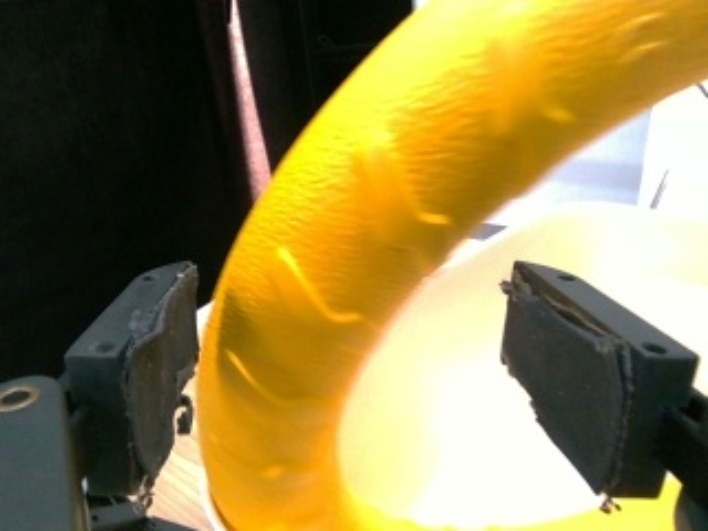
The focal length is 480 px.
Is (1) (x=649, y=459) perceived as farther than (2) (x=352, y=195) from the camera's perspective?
No

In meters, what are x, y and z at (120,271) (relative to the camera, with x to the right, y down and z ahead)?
(-0.588, 0.014, 1.161)

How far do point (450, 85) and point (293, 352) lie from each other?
2.72 inches

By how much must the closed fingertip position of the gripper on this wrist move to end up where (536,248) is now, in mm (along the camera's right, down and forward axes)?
(115, -17, 198)

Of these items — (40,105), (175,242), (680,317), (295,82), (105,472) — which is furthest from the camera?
(295,82)

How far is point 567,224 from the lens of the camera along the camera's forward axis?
0.317 metres

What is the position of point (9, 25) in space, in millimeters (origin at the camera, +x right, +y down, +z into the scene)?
(-654, -458, 850)

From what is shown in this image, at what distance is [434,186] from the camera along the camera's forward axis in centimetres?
10.1

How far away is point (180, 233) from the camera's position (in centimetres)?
127.6

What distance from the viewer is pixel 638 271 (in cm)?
32.4

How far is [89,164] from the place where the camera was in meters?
1.035

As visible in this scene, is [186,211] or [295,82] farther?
[295,82]

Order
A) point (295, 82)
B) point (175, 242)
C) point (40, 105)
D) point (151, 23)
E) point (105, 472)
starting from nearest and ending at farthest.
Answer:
1. point (105, 472)
2. point (40, 105)
3. point (151, 23)
4. point (175, 242)
5. point (295, 82)

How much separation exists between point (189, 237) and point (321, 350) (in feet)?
4.173

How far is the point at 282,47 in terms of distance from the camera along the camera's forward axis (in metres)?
1.357

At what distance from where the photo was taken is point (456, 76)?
9.6 cm

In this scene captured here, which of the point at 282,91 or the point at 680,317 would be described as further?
the point at 282,91

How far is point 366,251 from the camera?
107 mm

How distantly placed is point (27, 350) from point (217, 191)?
633mm

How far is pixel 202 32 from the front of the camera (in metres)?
1.213

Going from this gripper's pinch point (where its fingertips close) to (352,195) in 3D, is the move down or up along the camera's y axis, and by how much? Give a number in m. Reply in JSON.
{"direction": "up", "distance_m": 0.021}

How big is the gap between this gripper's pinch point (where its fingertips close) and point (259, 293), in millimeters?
21

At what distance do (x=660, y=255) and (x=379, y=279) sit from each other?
0.904 ft

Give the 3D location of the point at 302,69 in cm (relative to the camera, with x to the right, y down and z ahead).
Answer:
(-15.1, -56.2, 136.9)

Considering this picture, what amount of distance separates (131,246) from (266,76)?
0.633 m

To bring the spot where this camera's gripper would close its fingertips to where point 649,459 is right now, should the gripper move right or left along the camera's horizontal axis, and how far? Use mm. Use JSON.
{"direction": "right", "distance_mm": 48}

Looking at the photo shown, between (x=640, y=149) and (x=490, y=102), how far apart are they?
169.0 centimetres
